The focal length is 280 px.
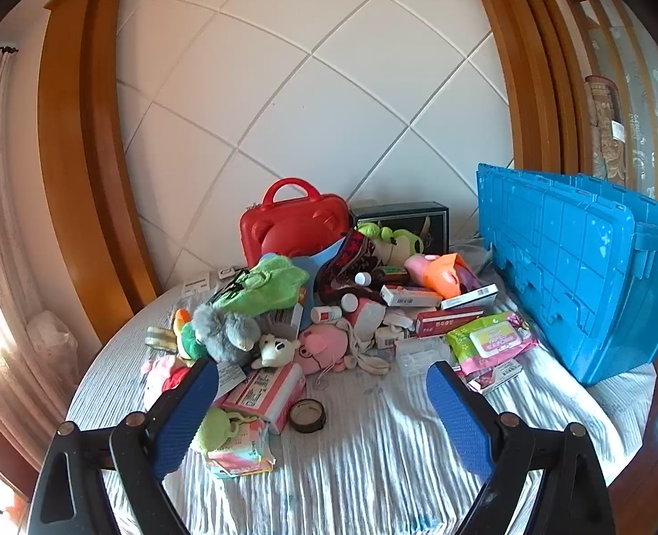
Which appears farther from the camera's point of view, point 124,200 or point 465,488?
point 124,200

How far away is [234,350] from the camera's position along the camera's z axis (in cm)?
35.6

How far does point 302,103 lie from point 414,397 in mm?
883

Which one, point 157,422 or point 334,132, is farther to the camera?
point 334,132

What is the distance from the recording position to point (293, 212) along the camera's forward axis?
694 millimetres

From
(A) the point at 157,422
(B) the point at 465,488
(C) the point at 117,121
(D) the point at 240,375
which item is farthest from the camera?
(C) the point at 117,121

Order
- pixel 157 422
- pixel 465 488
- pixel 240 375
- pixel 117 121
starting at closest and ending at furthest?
pixel 157 422 < pixel 465 488 < pixel 240 375 < pixel 117 121

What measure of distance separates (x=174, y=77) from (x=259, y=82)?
1.088 ft

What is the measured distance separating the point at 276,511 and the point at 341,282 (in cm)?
42.0

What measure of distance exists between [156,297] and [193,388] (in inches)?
40.23

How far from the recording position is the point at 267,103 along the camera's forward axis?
0.789m

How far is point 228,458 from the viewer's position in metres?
0.264

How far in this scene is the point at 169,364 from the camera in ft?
1.231

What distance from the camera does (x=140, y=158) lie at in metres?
0.798

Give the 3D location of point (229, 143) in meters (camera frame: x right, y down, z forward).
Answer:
(-0.333, -0.428, 0.828)

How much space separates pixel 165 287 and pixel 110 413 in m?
0.712

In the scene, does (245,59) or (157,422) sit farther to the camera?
(245,59)

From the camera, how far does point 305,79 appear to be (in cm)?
76.7

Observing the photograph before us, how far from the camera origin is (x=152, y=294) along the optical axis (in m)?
0.896

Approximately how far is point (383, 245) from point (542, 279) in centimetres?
37.1

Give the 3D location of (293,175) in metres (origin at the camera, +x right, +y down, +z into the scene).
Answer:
(-0.119, -0.311, 0.893)

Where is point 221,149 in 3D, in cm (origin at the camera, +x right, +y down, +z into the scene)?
(-36.3, -41.0, 83.3)

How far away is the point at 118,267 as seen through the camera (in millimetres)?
828
